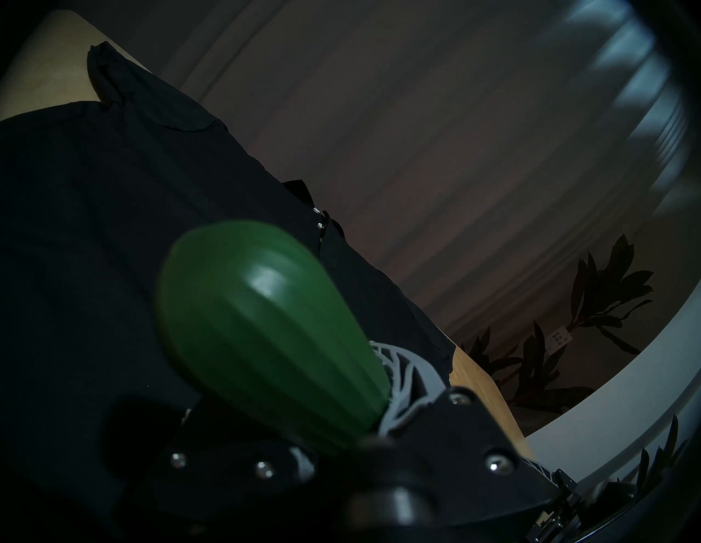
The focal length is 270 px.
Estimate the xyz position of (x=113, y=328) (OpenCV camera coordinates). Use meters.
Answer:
(-0.091, 0.023, 0.091)

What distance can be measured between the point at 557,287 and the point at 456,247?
67.9 cm

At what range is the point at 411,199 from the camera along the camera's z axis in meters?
1.038

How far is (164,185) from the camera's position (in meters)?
0.169

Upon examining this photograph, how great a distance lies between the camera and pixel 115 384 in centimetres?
7.9

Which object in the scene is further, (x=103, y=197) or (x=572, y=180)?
(x=572, y=180)

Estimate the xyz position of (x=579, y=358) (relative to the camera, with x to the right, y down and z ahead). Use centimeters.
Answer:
(105.6, 40.1, 104.1)

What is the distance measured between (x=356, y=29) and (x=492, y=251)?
1.001 m

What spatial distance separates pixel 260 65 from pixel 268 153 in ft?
0.930

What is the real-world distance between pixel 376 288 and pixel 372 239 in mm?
762

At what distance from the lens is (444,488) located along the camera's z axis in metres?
0.049

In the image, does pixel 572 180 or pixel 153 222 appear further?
pixel 572 180

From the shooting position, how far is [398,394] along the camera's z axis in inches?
3.27

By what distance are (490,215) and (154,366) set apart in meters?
1.205

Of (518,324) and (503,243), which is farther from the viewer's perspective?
(518,324)

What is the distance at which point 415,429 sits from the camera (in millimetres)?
67

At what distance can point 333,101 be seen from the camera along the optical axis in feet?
2.786

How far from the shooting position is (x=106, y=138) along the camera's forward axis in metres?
0.147

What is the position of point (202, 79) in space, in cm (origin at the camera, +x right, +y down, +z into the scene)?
(-45.6, -60.2, 73.6)

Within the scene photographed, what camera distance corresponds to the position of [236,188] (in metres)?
0.253

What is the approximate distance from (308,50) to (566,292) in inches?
64.55

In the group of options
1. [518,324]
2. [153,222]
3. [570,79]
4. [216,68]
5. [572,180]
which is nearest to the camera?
[153,222]

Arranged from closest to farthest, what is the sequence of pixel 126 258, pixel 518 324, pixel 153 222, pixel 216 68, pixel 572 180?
pixel 126 258
pixel 153 222
pixel 216 68
pixel 572 180
pixel 518 324
